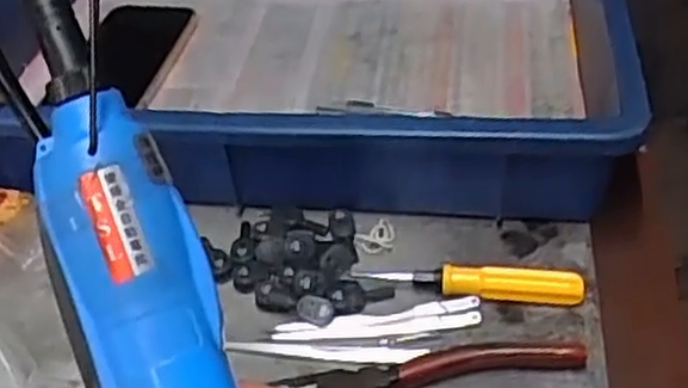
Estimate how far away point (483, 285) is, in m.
0.436
